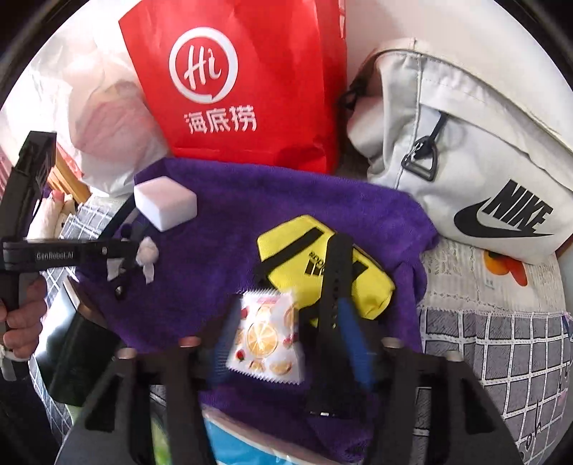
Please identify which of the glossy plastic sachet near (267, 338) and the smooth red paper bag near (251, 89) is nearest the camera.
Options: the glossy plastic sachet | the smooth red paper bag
the glossy plastic sachet

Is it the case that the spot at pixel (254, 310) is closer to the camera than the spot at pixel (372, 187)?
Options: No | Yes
Yes

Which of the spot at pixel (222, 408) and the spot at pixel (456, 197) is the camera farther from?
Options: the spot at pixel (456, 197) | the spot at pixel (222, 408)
the spot at pixel (456, 197)

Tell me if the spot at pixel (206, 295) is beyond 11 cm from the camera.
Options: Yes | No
Yes

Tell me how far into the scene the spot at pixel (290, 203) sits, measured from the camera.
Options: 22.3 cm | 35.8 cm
22.3 cm

